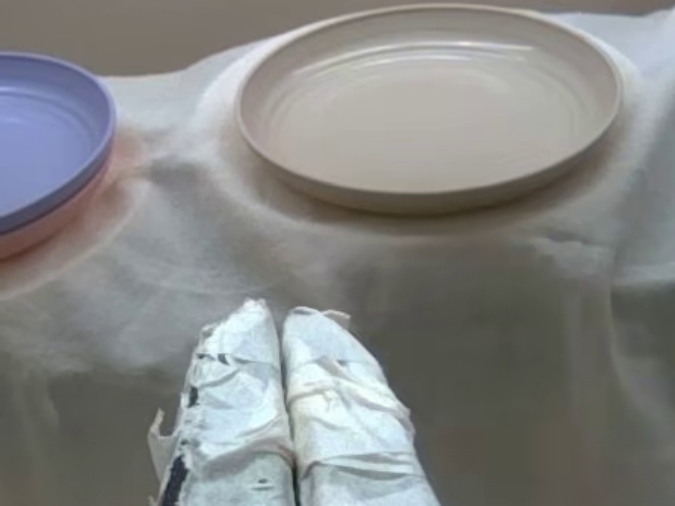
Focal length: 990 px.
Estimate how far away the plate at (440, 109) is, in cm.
51.8
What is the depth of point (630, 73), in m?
0.528
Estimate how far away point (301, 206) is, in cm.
49.0
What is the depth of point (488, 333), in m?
0.461
